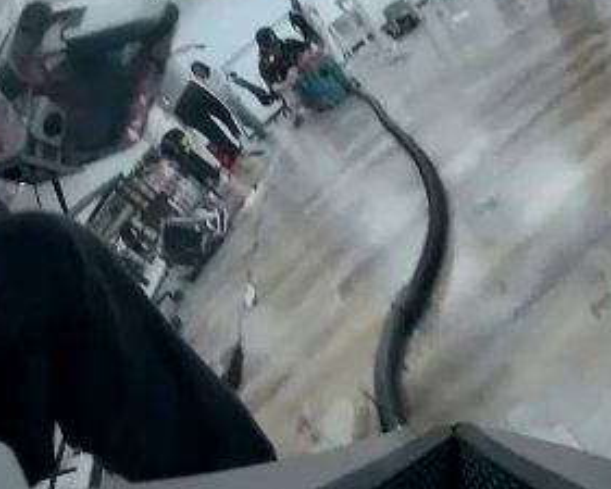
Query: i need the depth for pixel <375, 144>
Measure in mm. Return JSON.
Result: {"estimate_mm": 1229}
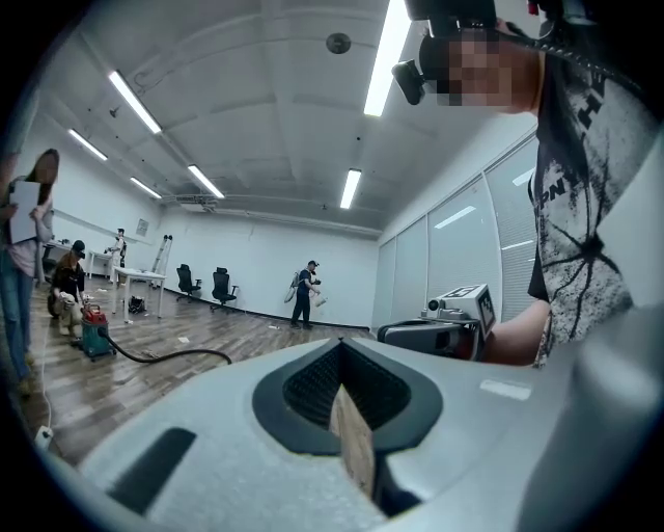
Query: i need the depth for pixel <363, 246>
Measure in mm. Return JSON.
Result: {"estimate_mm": 4472}
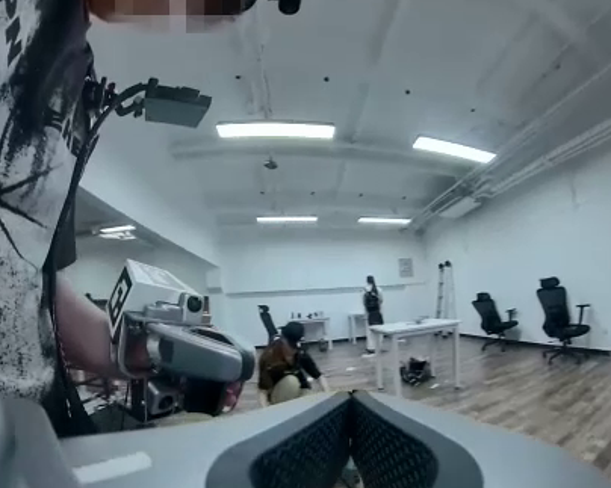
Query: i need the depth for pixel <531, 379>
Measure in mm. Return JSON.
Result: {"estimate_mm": 1389}
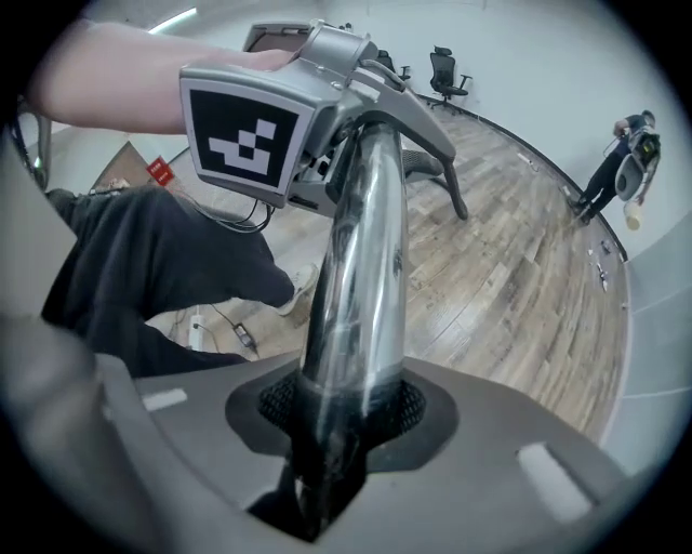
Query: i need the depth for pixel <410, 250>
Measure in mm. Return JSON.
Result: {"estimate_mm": 794}
